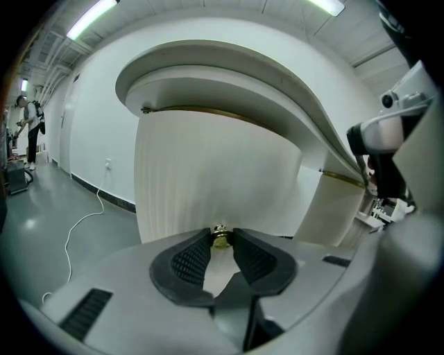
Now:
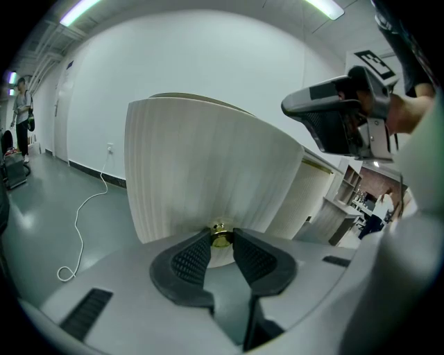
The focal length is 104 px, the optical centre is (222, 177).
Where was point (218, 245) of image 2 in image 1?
on the gripper
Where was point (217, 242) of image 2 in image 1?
on the gripper
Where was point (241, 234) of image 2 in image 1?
on the gripper
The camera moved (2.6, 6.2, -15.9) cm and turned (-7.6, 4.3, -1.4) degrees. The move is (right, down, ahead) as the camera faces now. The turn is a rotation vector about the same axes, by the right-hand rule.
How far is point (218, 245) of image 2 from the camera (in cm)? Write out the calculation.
Match in image 1: it moves with the camera, so can't triangulate
Estimated depth ≈ 10.0 cm
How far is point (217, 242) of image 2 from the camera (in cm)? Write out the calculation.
Match in image 1: it moves with the camera, so can't triangulate
Estimated depth ≈ 10.0 cm
